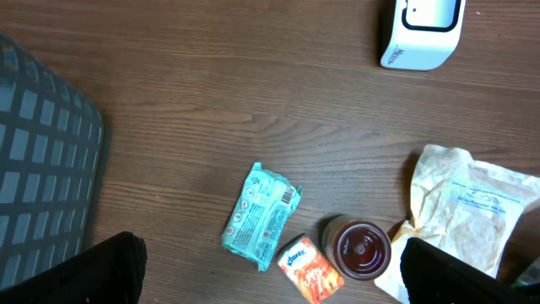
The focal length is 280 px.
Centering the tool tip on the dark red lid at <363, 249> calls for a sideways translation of 3.9 in to the right.
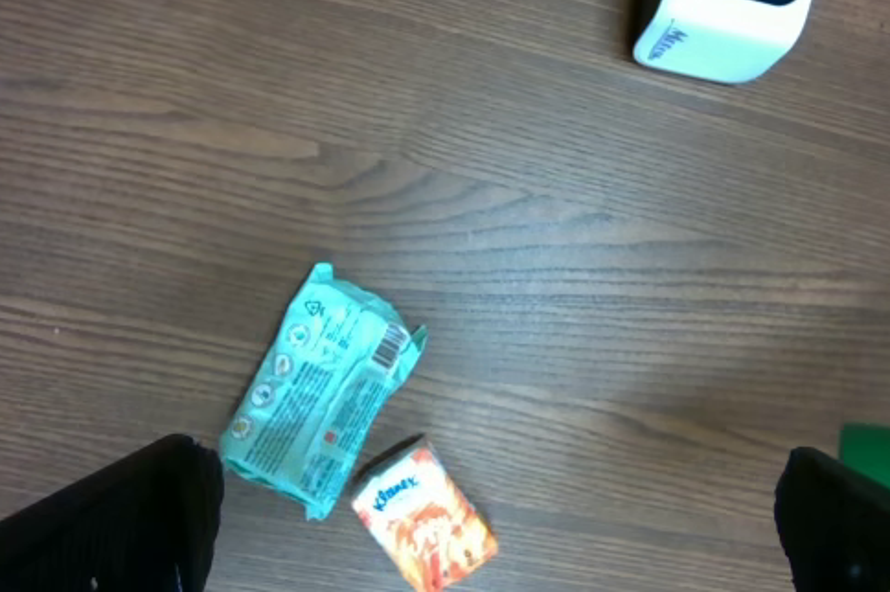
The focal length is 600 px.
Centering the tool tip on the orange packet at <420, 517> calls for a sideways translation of 1.6 in to the left.
